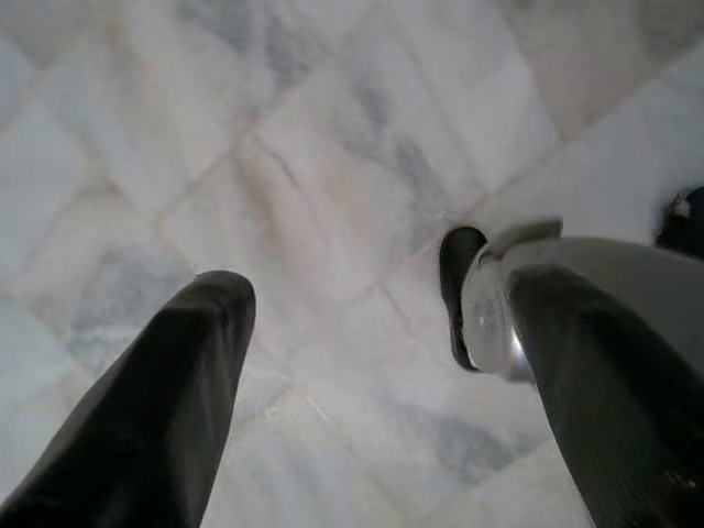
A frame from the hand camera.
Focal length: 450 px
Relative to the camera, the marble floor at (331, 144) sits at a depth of 0.617 meters.
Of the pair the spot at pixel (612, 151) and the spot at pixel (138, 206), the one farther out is the spot at pixel (138, 206).
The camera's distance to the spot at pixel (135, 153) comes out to 0.655 meters.
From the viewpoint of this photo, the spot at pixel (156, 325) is 0.072 meters away.
